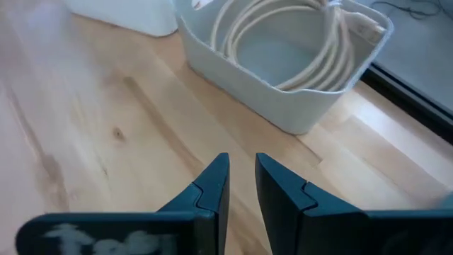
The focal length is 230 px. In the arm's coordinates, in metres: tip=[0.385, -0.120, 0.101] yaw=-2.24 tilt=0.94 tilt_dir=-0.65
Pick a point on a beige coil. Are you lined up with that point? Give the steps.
Beige coil: at (283, 42)
Going straight down, the gripper lands at: (239, 216)
Gap right in the picture ≈ 0.067 m
Gap up in the picture ≈ 0.225 m
Picture right, in the arm's axes = (cos(yaw), sin(yaw)) = (cos(-2.24), sin(-2.24)) = (-0.620, -0.784)
Picture up, in the arm's axes = (-sin(yaw), cos(yaw)) = (0.784, -0.620)
Move = gap right · picture right + gap up · picture up = 0.067 · (-0.620, -0.784) + 0.225 · (0.784, -0.620) = (0.135, -0.192) m
New position = tip + move = (0.385, -0.120) + (0.135, -0.192) = (0.520, -0.312) m
Length of the move = √(0.135² + (-0.192)²) = 0.235 m
Lined up (within 0.02 m)? 0.235 ≥ 0.02, so no
